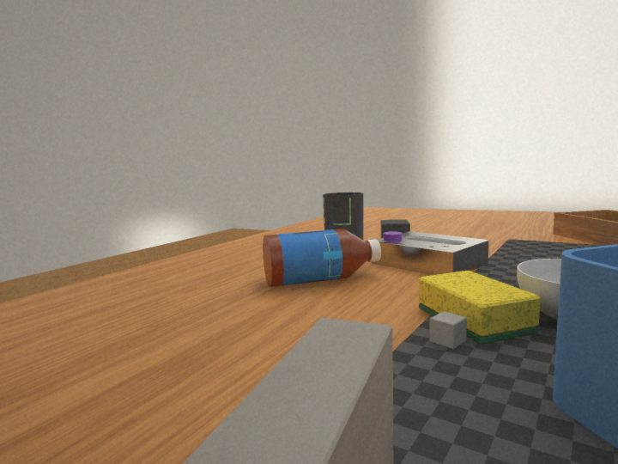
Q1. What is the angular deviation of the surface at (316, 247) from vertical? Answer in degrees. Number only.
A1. 34

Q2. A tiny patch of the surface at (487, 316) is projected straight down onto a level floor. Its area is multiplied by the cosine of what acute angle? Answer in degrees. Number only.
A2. 90

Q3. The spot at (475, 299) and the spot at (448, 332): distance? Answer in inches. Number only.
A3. 1.6

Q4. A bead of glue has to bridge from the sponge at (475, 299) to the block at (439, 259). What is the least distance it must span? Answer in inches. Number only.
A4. 3.3

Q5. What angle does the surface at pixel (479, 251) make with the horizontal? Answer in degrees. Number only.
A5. 90

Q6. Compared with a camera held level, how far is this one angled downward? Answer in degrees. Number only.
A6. 10

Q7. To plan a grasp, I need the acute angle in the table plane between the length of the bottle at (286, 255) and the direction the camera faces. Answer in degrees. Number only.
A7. 75

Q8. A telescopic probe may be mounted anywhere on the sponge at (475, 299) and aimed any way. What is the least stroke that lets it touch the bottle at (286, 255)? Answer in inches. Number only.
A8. 4.4

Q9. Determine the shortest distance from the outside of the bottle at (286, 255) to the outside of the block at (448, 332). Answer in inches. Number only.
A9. 6.9

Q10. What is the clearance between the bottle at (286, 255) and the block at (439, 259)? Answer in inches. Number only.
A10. 1.3

